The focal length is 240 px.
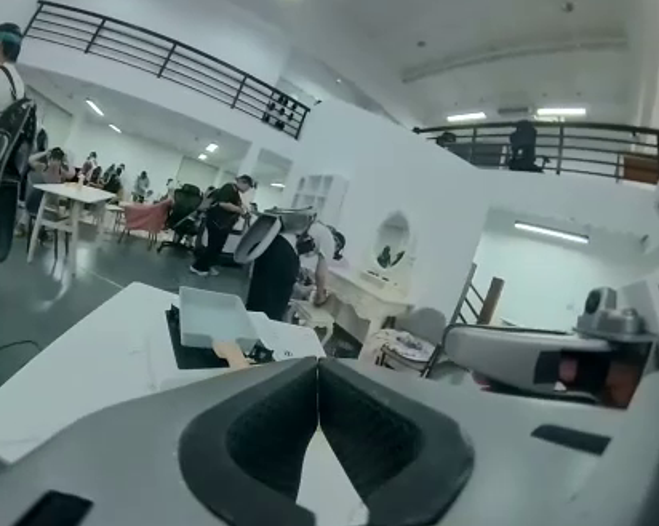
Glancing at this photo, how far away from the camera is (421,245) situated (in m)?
2.271

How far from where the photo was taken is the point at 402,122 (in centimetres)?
643.8

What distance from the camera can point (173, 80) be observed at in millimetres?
3061

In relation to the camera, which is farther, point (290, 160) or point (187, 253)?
point (290, 160)

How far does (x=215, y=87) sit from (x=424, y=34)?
4665 mm

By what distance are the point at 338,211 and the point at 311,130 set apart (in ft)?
7.477

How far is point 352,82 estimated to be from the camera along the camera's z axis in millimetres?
5193

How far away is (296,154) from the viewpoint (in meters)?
4.472

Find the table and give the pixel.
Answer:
(69, 373)

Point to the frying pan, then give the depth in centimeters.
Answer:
[208,315], 55.5 centimeters

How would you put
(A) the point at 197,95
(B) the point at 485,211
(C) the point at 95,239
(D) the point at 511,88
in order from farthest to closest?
(D) the point at 511,88 > (A) the point at 197,95 > (C) the point at 95,239 > (B) the point at 485,211

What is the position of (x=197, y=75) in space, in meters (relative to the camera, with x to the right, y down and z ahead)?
(-2.398, -3.434, 3.316)

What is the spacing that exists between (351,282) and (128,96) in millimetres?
4721

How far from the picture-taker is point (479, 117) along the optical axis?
5.646 m

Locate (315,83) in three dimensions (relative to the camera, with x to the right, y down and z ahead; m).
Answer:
(-0.307, -4.864, 5.560)

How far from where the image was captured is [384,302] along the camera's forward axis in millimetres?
1993

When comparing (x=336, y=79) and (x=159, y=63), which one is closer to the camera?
(x=159, y=63)

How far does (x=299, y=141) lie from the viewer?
14.960 ft

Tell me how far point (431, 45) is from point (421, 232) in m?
5.228
